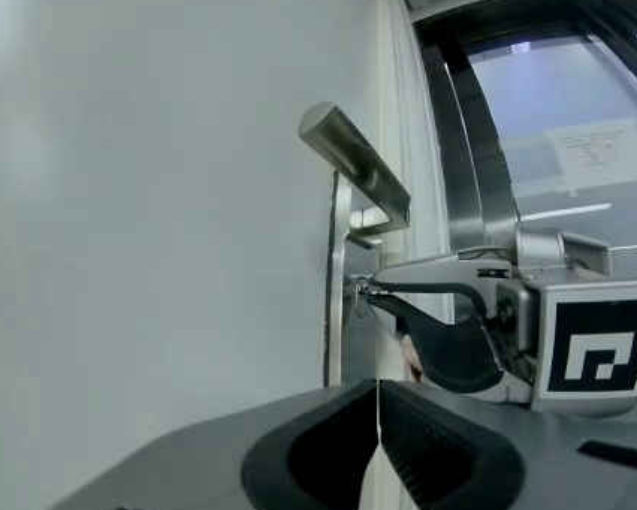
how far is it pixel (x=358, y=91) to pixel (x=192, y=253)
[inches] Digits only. 11.7
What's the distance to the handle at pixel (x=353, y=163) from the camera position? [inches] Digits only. 4.8
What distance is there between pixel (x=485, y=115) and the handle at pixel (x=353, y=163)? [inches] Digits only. 33.0
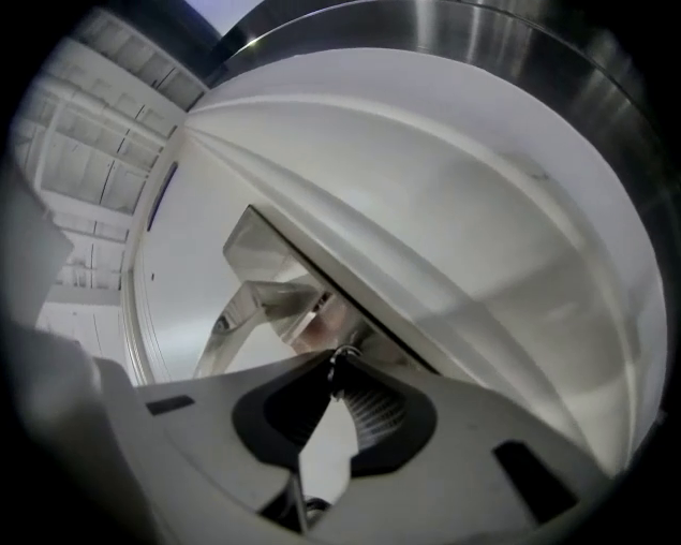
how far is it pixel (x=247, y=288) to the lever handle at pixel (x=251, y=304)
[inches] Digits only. 0.5
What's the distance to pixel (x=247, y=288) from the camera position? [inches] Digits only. 3.9
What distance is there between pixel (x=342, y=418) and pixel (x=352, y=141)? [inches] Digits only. 8.9
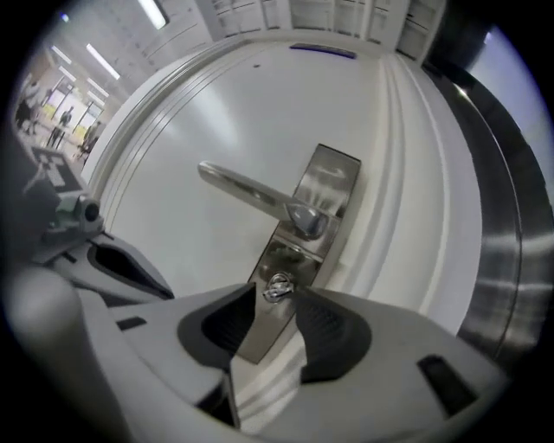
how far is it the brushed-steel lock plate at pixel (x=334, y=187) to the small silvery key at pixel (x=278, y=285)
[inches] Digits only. 5.4
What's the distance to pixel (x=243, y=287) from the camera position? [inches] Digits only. 3.8
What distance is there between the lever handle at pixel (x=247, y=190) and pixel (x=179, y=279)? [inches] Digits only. 7.1
